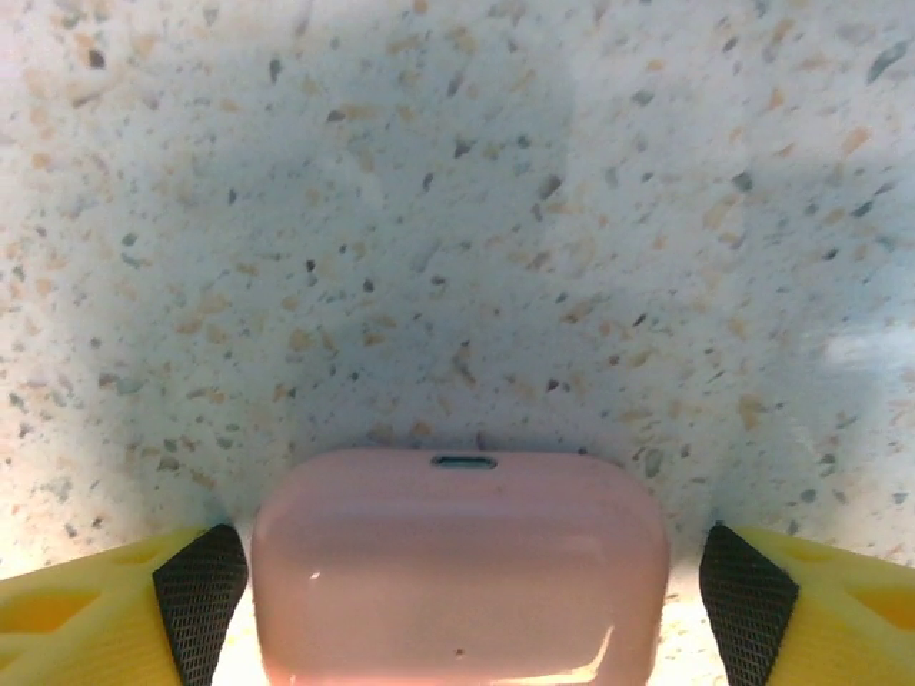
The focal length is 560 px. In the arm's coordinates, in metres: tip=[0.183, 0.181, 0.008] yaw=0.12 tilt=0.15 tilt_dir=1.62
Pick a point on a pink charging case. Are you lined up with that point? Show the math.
Pink charging case: at (461, 570)
Where the gripper would land: (467, 556)
Gap right in the image ≈ -0.001 m
Gap up in the image ≈ 0.009 m, ignoring height (the point only appears below the landing spot because of the viewpoint)
Image right, in the arm's axes = (cos(yaw), sin(yaw)) = (cos(0.12), sin(0.12)) = (0.993, 0.120)
Image up, in the arm's axes = (-sin(yaw), cos(yaw)) = (-0.120, 0.993)
Move = gap right × image right + gap up × image up = -0.001 × (0.993, 0.120) + 0.009 × (-0.120, 0.993) = (-0.002, 0.009) m
Target = tip + move = (0.183, 0.181) + (-0.002, 0.009) = (0.181, 0.190) m
Length of the move = √((-0.002)² + 0.009²) = 0.009 m
Lined up (within 0.02 m)? 0.009 < 0.02, so yes
